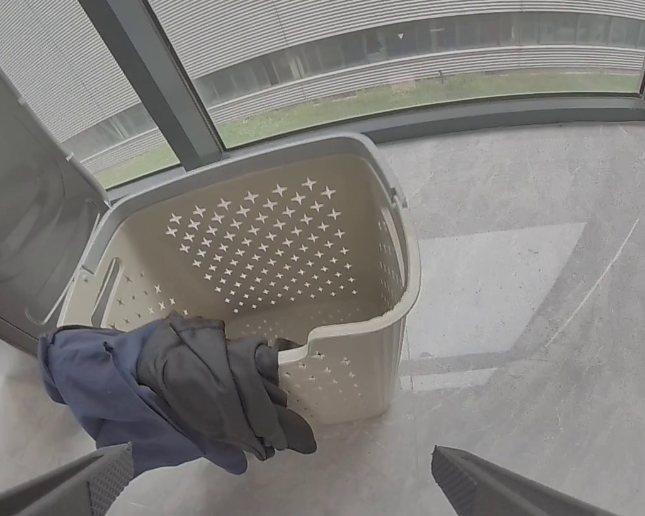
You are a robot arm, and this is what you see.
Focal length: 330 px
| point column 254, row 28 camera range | 74.7cm. |
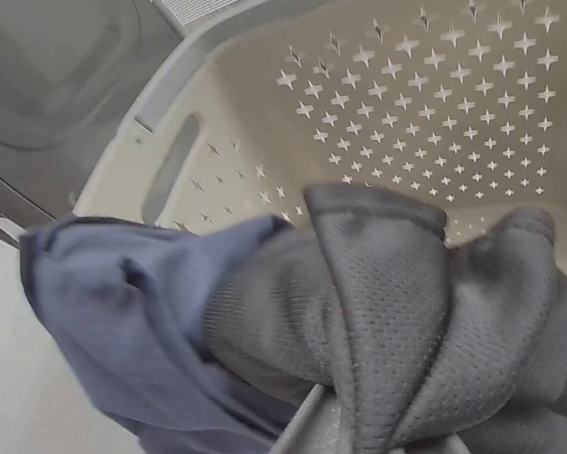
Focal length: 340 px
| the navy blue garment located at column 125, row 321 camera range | 12.6cm. |
